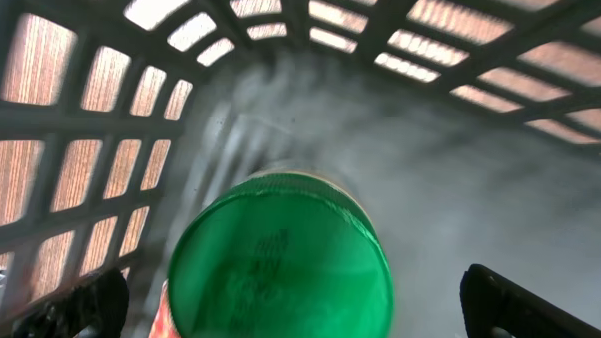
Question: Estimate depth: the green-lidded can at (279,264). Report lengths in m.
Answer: roughly 0.091 m

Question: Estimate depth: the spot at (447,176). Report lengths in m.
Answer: roughly 0.167 m

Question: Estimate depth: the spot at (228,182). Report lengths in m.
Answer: roughly 0.174 m

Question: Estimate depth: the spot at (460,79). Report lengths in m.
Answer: roughly 0.130 m

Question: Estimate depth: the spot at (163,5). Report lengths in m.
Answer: roughly 0.098 m

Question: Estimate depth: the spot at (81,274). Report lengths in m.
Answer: roughly 0.130 m

